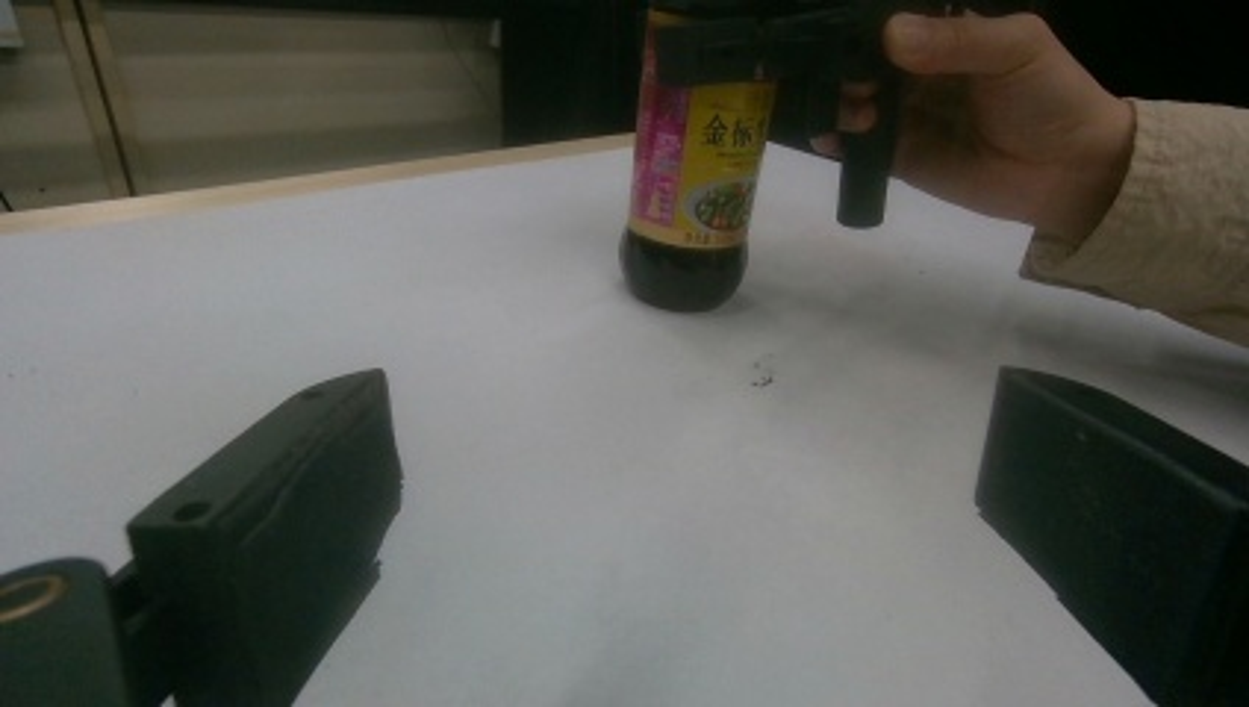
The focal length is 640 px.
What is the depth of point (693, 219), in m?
0.292
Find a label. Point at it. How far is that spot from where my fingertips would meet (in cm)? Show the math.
Where the fingertips would meet: pixel (679, 396), depth ~ 11.4 cm
Label: pixel (699, 122), depth ~ 27.1 cm
Ahead = object depth - fingertip depth = 27.1 - 11.4 = 15.7 cm
Right of the fingertips ~ 2.2 cm
Down from the fingertips ~ -10.6 cm
Straight-line distance = sqrt(ahead**2 + right**2 + down**2) = sqrt(15.7**2 + 2.2**2 + (-10.6)**2) = 19.1 cm
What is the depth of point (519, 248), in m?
0.368
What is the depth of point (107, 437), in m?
0.203
